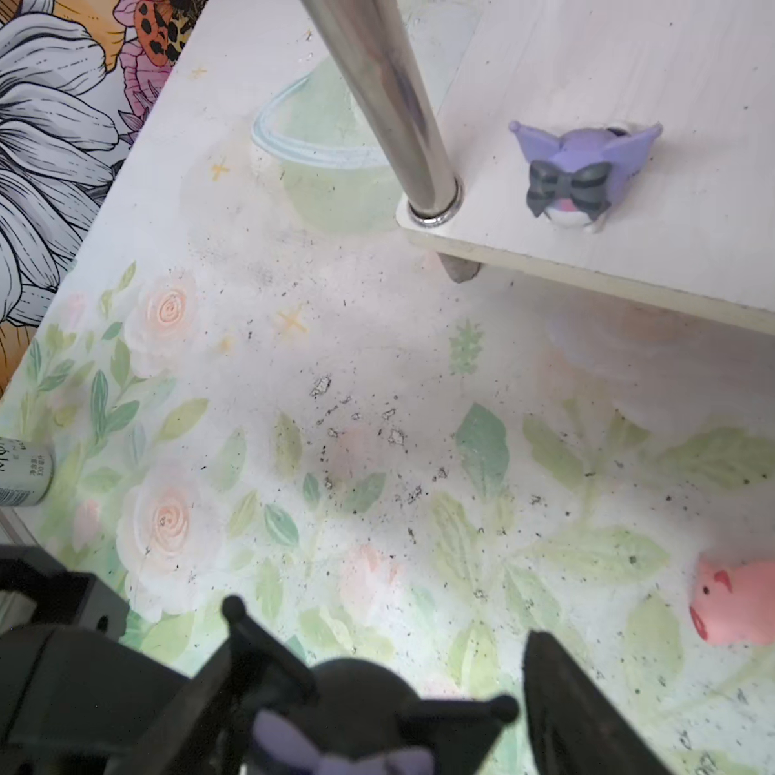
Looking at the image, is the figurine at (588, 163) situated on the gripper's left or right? right
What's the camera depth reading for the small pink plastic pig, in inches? 6.9
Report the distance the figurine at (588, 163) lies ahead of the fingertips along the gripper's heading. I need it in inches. 4.7
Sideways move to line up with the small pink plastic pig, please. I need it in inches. 5.9 right
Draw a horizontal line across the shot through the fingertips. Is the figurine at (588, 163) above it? yes
